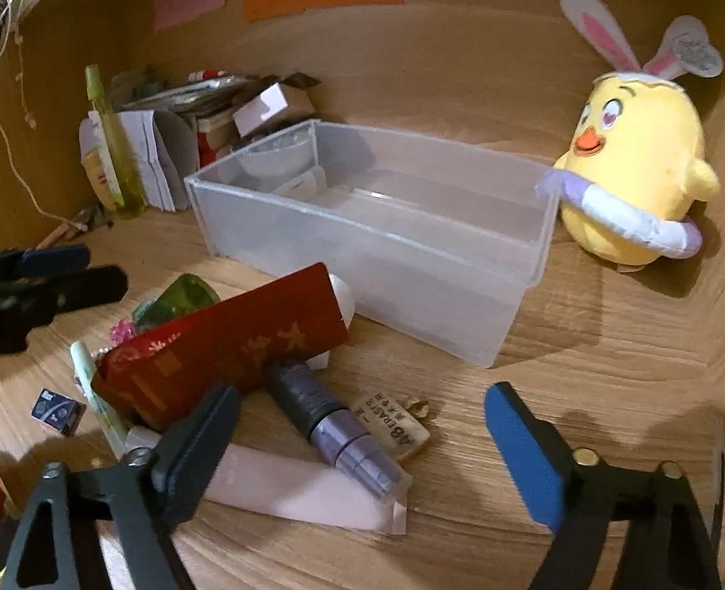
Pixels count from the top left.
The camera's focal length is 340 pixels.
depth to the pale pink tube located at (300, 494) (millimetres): 133
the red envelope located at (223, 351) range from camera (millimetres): 155
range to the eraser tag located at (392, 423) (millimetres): 156
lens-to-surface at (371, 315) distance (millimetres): 217
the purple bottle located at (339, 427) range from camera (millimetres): 140
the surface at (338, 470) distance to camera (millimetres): 140
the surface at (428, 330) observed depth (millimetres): 195
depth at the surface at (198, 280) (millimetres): 210
